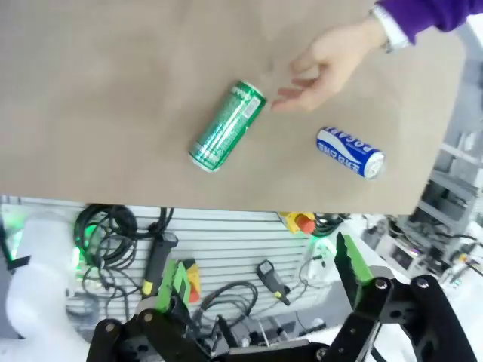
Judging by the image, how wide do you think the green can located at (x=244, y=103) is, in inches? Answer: 1.8 inches, roughly.
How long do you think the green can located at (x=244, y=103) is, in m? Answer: I'd put the green can located at (x=244, y=103) at 0.131 metres.
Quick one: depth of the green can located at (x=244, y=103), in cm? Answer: The depth is 36.0 centimetres.
